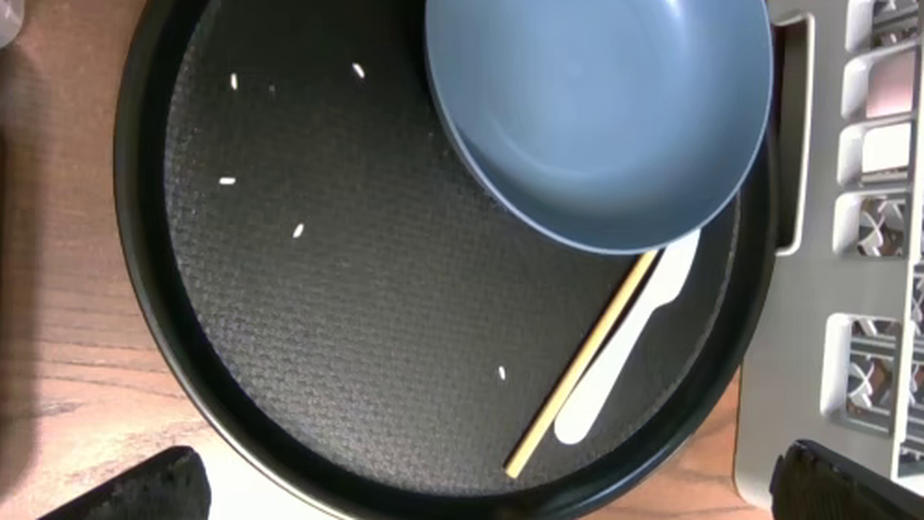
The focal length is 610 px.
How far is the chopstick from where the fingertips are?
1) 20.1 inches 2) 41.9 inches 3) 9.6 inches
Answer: 3)
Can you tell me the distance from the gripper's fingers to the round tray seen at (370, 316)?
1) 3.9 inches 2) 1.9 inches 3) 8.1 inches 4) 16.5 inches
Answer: 3)
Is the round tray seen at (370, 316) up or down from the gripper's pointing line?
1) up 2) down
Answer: 2)
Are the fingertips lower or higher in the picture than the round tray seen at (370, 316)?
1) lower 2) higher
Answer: 1)
